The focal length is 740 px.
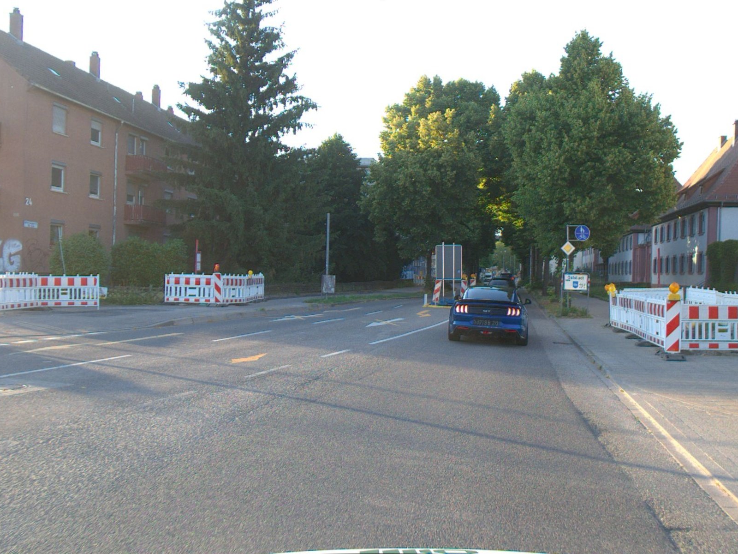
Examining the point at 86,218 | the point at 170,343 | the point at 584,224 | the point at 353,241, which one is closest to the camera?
the point at 170,343

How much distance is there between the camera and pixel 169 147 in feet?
144

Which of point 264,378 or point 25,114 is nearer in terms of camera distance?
point 264,378

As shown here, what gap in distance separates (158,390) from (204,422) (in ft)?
7.19

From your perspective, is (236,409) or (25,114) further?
(25,114)

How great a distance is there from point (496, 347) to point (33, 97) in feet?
91.2

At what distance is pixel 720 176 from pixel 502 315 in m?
50.9

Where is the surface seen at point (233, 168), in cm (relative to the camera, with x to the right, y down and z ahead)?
(-770, -586, 4231)

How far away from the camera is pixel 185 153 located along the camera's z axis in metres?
43.7

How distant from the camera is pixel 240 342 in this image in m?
15.8

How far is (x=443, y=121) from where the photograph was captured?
6126 centimetres

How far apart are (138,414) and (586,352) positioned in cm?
1151

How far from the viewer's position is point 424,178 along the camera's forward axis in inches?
2028

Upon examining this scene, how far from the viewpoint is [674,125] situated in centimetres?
3002

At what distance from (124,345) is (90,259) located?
20.3m

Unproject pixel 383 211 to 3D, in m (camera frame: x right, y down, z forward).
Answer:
(1.00, -4.44, 52.81)

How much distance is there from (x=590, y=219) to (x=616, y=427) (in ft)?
75.7

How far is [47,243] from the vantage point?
3659cm

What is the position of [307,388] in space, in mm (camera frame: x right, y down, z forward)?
(-811, 1414, 9890)

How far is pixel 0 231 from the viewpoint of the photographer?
1378 inches

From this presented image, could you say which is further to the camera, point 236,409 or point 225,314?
point 225,314

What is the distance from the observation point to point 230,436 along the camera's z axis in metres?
6.95

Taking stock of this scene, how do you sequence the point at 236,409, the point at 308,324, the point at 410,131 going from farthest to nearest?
the point at 410,131, the point at 308,324, the point at 236,409
